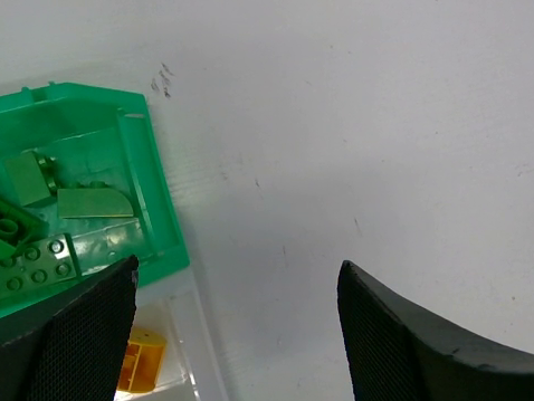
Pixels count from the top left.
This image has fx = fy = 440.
Question: From the camera's view, which way, right or left, would the orange lego @ 144,361 need to slide to meet the gripper?
Answer: right

Question: With sorted(objs, key=lambda o: -o.x), would the orange lego @ 144,361 appear before or after a detection at the image's centre column?
Answer: after

